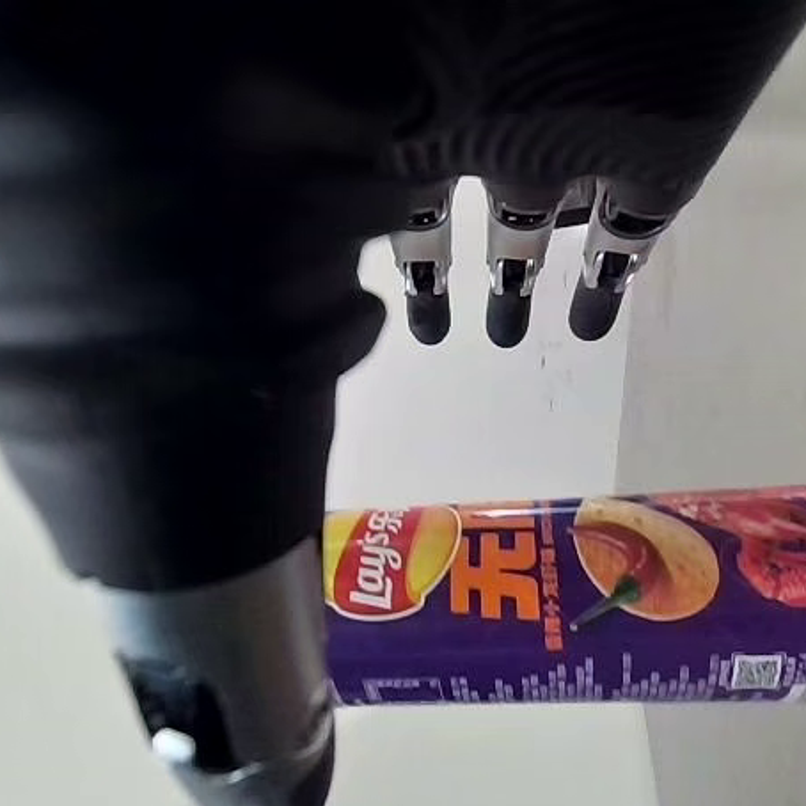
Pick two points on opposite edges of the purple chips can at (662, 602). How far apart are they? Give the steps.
Actual size ≈ 5.7 cm
Opposite edges: (659, 496), (665, 700)
Apparent size = √((665 - 659)² + (700 - 496)²) = 204 px
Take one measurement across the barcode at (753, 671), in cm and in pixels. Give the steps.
Actual size ≈ 1.4 cm
Opposite edges: (731, 673), (781, 670)
Apparent size = √((781 - 731)² + (673 - 670)²) = 50 px
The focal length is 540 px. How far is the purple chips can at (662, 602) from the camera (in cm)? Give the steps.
Distance = focal length · actual size / apparent size = 540 · 5.7 / 204 = 15.1 cm
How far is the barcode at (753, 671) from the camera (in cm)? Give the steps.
Distance = focal length · actual size / apparent size = 540 · 1.4 / 50 = 15.1 cm
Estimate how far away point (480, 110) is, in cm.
6.0
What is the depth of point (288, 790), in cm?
8.2
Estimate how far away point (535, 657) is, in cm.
14.2
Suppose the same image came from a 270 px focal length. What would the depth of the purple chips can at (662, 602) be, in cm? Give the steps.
Distance = focal length · actual size / apparent size = 270 · 5.7 / 204 = 7.5 cm
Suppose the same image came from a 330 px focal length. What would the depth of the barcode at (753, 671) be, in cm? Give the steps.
Distance = focal length · actual size / apparent size = 330 · 1.4 / 50 = 9.2 cm
